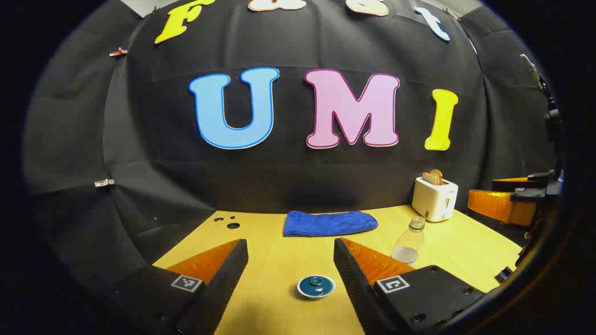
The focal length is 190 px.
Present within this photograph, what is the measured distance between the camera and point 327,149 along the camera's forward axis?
67.2 cm

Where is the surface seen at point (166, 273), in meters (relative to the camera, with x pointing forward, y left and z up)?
(0.065, 0.072, -0.069)

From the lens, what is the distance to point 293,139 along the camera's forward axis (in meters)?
0.660

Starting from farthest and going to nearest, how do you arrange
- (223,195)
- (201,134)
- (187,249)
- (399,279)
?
(223,195), (201,134), (187,249), (399,279)

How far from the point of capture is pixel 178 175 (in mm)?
694

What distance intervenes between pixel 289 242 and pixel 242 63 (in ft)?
2.487

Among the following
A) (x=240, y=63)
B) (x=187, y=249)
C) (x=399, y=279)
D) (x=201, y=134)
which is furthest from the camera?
(x=201, y=134)

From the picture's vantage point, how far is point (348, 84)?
0.584m

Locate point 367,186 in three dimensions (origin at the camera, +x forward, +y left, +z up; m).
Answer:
(0.726, -0.289, -0.093)

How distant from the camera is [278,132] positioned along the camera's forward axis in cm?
65.1

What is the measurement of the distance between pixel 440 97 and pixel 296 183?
780 millimetres

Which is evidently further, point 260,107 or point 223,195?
point 223,195

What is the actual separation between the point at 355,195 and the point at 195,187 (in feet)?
2.325

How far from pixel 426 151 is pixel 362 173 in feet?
1.086

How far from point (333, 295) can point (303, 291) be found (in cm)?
9.2

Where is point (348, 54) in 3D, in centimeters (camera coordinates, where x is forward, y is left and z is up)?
(54.5, -19.4, 47.7)

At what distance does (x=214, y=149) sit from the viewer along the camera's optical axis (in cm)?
66.1

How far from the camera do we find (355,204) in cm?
76.1

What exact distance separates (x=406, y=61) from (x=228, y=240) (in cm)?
107.7

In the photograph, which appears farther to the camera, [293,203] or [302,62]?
[293,203]

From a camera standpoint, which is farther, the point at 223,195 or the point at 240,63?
the point at 223,195

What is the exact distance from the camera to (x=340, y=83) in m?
0.581

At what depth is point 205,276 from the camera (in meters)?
0.082
